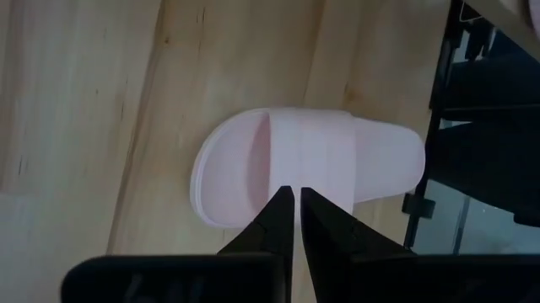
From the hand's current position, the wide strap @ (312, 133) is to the right.
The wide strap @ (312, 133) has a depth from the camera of 20.6 centimeters.
